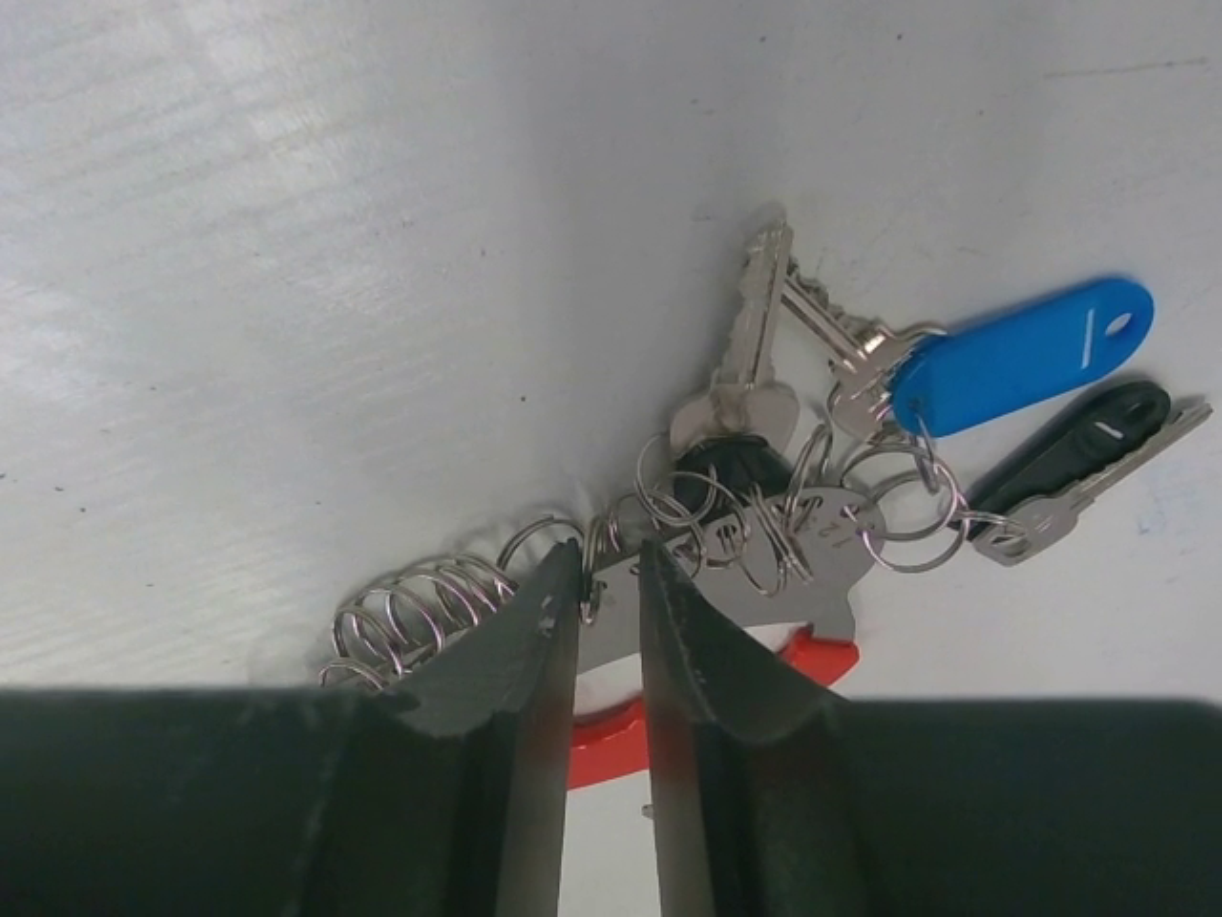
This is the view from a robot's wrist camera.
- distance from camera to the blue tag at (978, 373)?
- About 0.139 m.
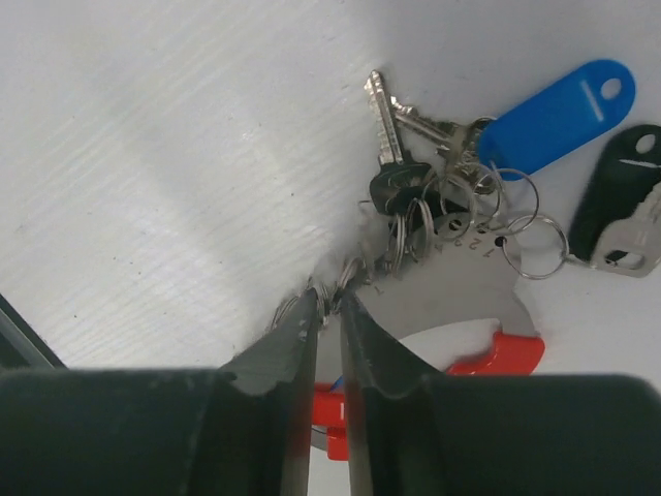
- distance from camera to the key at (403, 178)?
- About 0.145 m.
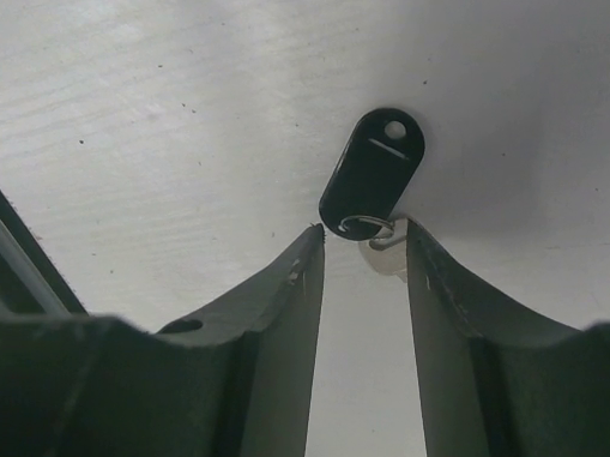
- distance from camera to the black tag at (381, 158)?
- About 0.139 m.
